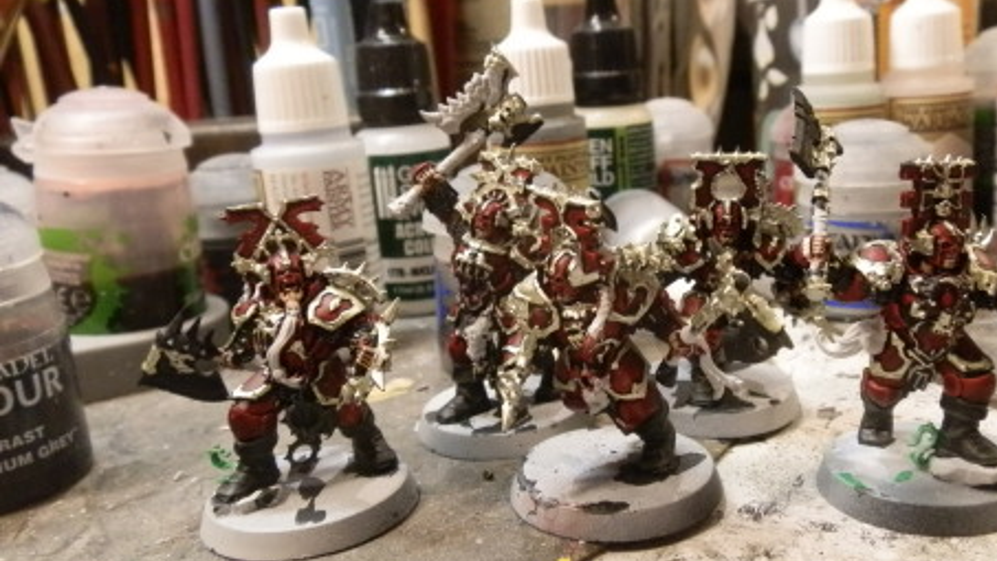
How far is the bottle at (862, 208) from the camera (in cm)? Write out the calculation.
Opposite edges: (895, 122), (827, 315)
Physical size ≈ 4.6 cm
Size in pixels = √((895 − 827)² + (315 − 122)²) = 205 px
Focal length ≈ 960 px
Distance from the camera = focal length × physical size ÷ size in pixels = 960 × 4.6 ÷ 205 = 21.5 cm
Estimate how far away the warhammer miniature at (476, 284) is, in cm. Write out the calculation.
Opposite edges: (494, 49), (442, 425)
Physical size ≈ 6.5 cm
Size in pixels = √((494 − 442)² + (425 − 49)²) = 380 px
Distance from the camera = focal length × physical size ÷ size in pixels = 960 × 6.5 ÷ 380 = 16.4 cm
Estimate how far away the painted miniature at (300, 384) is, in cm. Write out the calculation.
Opposite edges: (284, 202), (284, 560)
Physical size ≈ 5.3 cm
Size in pixels = 560 − 202 = 358 px
Distance from the camera = focal length × physical size ÷ size in pixels = 960 × 5.3 ÷ 358 = 14.2 cm
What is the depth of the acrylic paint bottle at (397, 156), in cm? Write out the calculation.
Opposite edges: (372, 4), (425, 311)
Physical size ≈ 8.1 cm
Size in pixels = √((425 − 372)² + (311 − 4)²) = 312 px
Distance from the camera = focal length × physical size ÷ size in pixels = 960 × 8.1 ÷ 312 = 24.9 cm
